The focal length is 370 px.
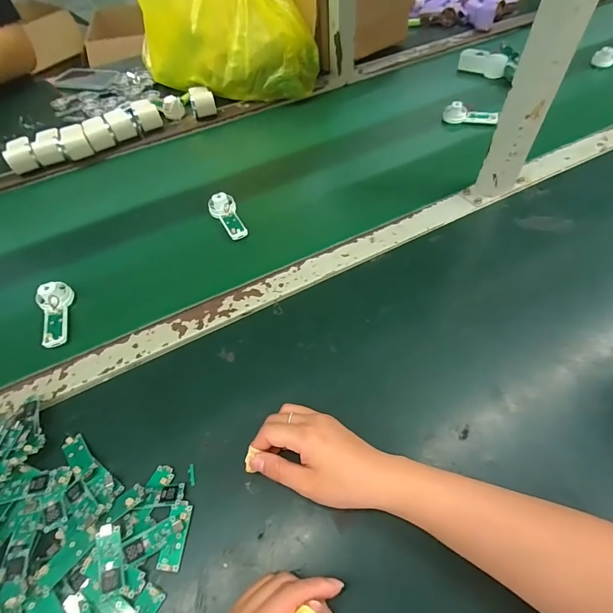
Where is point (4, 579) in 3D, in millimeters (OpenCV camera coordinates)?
(-240, 217, 301)

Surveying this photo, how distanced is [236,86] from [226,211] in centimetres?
38.2

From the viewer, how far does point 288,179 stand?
26.02 inches

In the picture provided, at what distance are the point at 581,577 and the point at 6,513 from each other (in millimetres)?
469

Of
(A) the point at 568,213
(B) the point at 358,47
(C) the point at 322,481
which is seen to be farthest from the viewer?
(B) the point at 358,47

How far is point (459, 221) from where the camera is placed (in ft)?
1.699

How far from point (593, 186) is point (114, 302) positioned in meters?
0.734

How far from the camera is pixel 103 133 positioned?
2.167 feet

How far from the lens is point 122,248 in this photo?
518mm

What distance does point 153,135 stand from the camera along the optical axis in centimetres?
71.8

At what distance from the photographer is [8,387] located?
1.390 ft

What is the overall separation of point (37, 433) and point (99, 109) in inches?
26.85

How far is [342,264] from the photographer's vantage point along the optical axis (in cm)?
48.7

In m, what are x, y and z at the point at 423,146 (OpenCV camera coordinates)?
(0.225, -0.309, 0.700)

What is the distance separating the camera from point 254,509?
335 mm

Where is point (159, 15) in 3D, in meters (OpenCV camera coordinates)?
(-0.267, -0.532, 0.669)

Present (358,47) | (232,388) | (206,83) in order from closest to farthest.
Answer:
1. (232,388)
2. (206,83)
3. (358,47)

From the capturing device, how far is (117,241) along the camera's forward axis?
0.516 metres

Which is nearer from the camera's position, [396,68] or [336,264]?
[336,264]

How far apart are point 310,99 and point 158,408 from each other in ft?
2.347

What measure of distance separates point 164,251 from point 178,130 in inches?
13.04

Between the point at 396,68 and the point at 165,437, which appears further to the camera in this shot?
the point at 396,68
